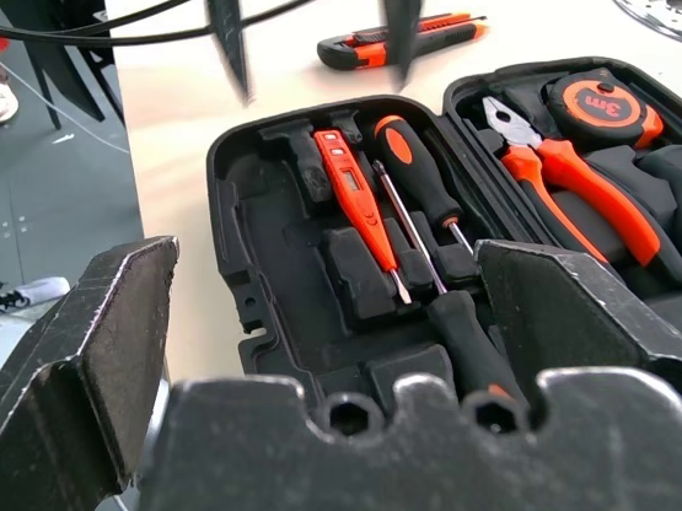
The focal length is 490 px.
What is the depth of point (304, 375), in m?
0.20
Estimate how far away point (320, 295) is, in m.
0.24
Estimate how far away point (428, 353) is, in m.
0.20
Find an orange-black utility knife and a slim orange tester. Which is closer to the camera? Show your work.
Orange-black utility knife: pixel (370, 54), depth ≈ 36.0 cm
Slim orange tester: pixel (350, 186), depth ≈ 26.3 cm
Depths: 26.3 < 36.0
Closer to the camera: slim orange tester
